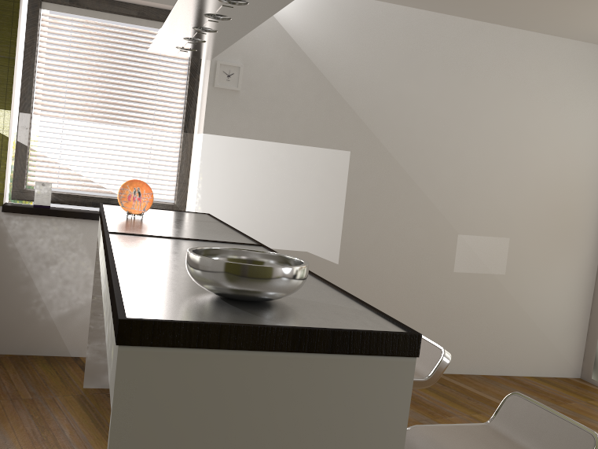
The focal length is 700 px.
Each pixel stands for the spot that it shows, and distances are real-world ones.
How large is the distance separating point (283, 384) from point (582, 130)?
4.93 metres

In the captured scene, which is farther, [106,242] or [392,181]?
[392,181]

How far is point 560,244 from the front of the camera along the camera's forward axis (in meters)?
5.74

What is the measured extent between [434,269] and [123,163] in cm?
248

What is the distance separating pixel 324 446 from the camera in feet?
5.00

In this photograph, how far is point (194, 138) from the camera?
17.0ft

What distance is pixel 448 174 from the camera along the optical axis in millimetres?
5381

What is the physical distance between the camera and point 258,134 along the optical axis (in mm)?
4924

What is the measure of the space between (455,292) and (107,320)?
13.1 ft

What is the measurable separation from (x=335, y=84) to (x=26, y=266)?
2496 millimetres

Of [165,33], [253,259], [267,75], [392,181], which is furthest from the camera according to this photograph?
[392,181]

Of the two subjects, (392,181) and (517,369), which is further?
(517,369)

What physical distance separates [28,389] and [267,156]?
7.16 ft

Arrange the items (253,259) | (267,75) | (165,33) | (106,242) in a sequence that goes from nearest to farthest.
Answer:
1. (253,259)
2. (106,242)
3. (165,33)
4. (267,75)

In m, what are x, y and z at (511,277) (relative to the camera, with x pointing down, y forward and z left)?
(0.43, 5.64, -1.71)

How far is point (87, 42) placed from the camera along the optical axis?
4823 mm

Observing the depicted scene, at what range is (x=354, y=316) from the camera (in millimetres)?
1689

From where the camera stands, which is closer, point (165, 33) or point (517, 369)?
point (165, 33)

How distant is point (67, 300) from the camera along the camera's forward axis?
15.7 feet

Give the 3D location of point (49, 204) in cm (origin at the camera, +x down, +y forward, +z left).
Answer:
(-13, 467, 168)

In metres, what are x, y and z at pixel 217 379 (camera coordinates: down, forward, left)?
(0.32, 1.44, 0.17)

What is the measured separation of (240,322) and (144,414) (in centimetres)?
27

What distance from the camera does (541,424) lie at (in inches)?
80.8
